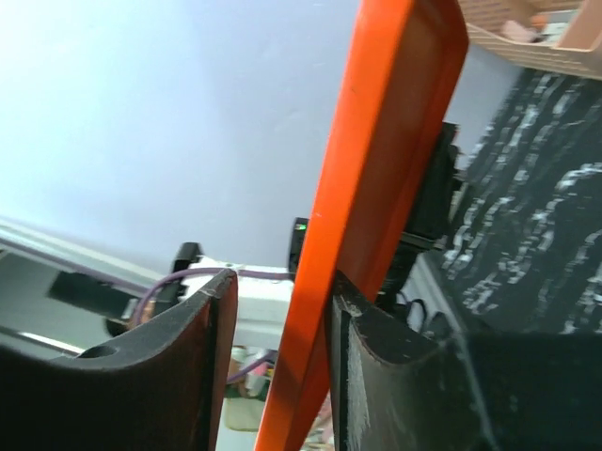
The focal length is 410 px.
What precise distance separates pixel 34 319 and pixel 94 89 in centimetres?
246.0

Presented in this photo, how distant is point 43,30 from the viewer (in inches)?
25.99

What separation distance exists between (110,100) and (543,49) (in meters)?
0.65

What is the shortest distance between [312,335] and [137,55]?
688 millimetres

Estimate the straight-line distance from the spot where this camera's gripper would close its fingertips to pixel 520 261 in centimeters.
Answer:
43.8

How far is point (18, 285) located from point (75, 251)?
2.45 m

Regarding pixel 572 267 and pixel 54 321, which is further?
pixel 54 321

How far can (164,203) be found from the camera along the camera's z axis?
77.0 centimetres

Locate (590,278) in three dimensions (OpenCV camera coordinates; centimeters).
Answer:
(28.0, 5.1, 39.0)

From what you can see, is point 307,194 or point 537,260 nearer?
point 537,260

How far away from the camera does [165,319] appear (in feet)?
0.31

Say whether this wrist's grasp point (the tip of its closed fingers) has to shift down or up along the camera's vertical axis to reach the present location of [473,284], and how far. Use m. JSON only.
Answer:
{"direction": "down", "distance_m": 0.062}

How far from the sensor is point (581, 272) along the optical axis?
0.40 meters

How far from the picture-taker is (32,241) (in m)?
0.78

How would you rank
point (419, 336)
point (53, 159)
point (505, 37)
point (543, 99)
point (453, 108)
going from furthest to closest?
point (53, 159) > point (453, 108) > point (505, 37) > point (543, 99) > point (419, 336)

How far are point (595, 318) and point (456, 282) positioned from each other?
23.8cm

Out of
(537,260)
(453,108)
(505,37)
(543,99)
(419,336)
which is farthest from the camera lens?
(453,108)

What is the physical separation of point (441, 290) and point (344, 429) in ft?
1.93

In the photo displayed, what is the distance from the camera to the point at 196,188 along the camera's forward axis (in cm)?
75.9

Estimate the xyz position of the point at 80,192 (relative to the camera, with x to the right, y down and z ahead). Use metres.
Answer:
(-0.415, -0.063, 0.763)

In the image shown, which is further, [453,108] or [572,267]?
[453,108]

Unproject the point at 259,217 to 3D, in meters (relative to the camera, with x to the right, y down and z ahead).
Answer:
(-0.080, -0.015, 0.780)

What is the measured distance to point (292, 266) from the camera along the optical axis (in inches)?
15.71

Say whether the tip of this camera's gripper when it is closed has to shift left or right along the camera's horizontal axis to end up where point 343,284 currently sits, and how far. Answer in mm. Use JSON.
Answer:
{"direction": "right", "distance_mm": 21}

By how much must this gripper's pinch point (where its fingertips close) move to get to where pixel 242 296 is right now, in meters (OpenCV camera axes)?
(-0.057, 0.059, 0.301)

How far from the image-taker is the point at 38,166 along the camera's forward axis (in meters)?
0.74

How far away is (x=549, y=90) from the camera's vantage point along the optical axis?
1.835ft
